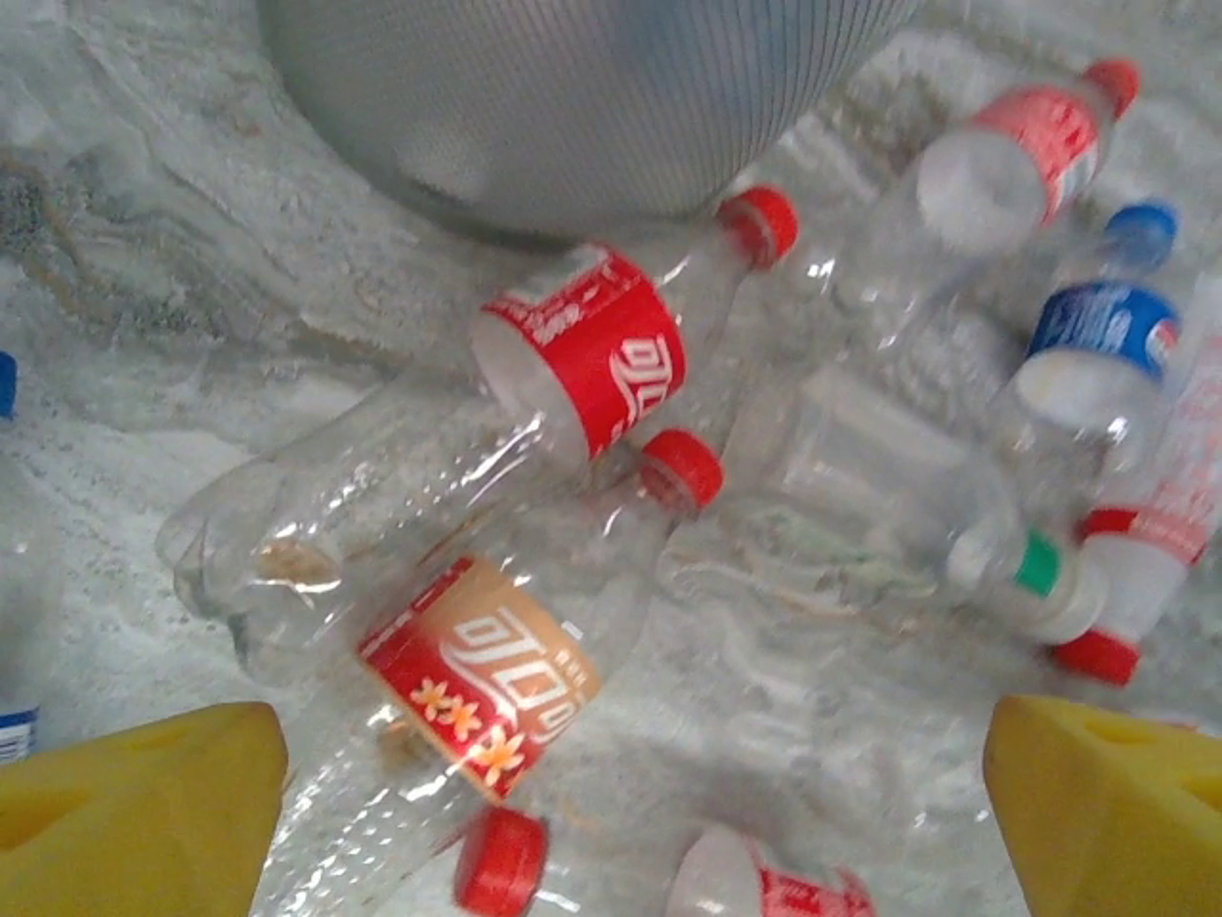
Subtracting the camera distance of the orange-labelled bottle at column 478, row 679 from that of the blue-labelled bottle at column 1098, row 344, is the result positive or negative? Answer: positive
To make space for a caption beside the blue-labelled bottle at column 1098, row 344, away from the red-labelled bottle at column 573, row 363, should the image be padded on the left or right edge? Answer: right
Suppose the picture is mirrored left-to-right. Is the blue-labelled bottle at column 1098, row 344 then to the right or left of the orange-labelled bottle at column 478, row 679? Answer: left
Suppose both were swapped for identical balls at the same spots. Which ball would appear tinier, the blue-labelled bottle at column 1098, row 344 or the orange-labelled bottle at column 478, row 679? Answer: the blue-labelled bottle
